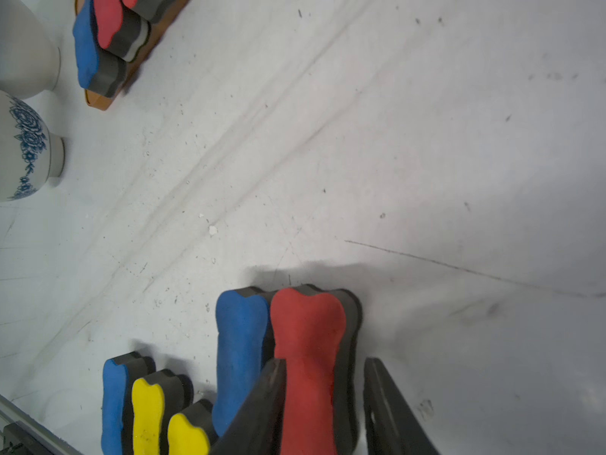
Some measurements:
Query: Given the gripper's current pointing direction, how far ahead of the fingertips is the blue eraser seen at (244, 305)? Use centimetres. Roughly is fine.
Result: Approximately 2 centimetres
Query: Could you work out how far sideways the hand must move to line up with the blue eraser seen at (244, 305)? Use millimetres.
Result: Left: 35 millimetres
